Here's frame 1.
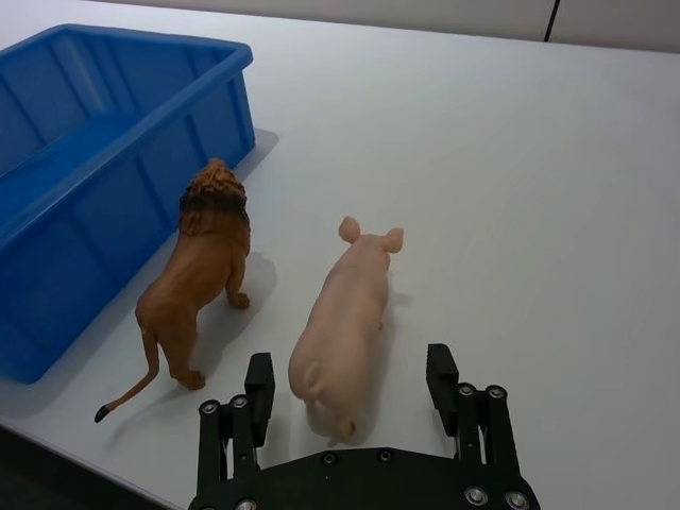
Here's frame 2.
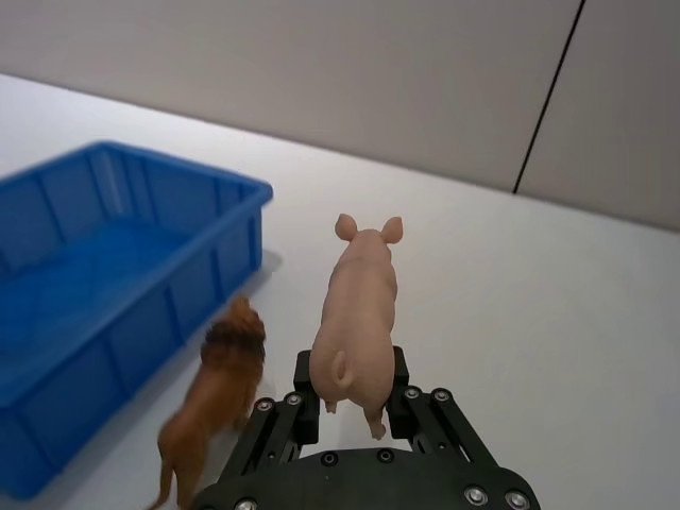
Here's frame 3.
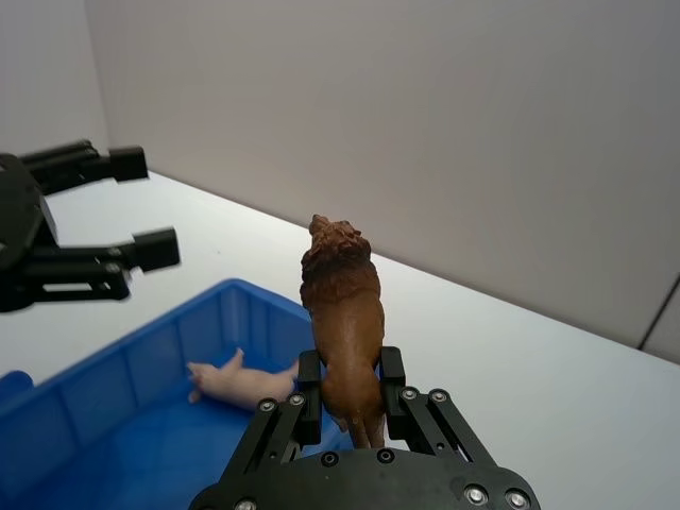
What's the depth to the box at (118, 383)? About 311 millimeters.
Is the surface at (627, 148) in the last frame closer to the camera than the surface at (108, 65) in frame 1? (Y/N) N.
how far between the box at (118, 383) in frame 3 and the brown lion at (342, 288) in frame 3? About 233 millimeters.
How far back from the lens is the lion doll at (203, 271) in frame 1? About 179 millimeters.
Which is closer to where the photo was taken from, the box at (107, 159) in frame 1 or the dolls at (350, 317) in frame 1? The dolls.
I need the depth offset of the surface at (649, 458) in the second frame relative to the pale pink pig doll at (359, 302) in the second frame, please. About 83 millimeters.
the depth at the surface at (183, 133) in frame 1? About 245 millimeters.
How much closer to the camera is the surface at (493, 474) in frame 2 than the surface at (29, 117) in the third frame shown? 624 millimeters.
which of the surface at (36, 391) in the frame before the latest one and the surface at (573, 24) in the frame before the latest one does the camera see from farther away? The surface at (573, 24) in the frame before the latest one.
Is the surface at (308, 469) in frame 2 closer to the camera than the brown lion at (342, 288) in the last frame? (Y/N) Y.
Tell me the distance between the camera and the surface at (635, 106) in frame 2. About 421 millimeters.
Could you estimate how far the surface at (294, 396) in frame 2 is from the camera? About 149 millimeters.
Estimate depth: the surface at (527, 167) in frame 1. About 295 millimeters.
